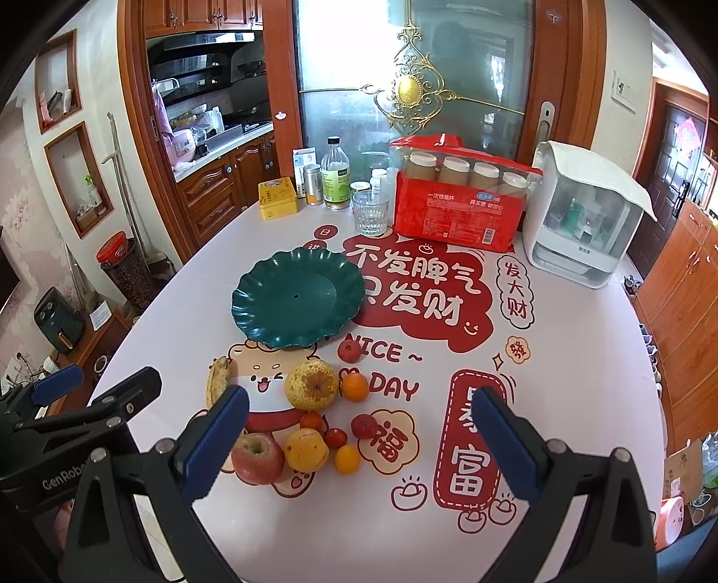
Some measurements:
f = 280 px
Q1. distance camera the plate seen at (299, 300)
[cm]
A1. That's 48.4 cm.

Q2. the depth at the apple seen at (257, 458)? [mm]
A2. Around 262 mm.

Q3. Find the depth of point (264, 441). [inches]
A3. The depth is 11.2 in.

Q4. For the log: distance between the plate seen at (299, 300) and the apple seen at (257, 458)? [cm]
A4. Around 28.9 cm, point to point.

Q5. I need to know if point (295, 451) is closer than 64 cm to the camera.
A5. yep

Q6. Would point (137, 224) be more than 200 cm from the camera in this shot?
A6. nope

